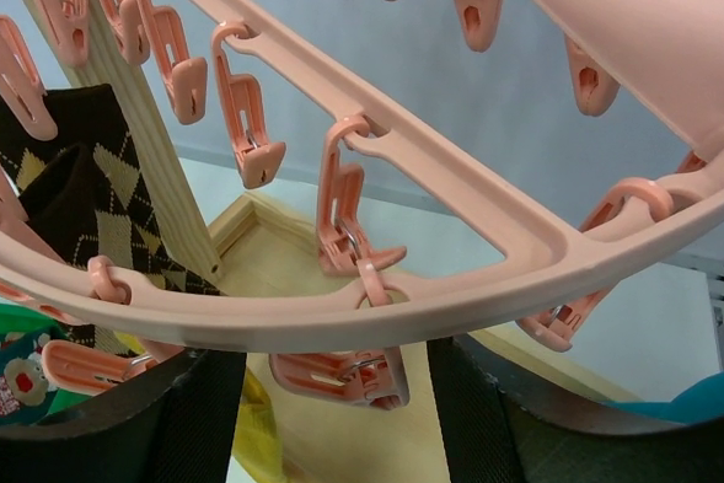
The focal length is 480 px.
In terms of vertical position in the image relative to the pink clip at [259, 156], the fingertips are further down.
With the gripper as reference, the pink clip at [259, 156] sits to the left.
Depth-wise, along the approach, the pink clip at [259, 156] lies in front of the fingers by 78 millimetres.
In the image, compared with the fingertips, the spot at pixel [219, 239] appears higher.
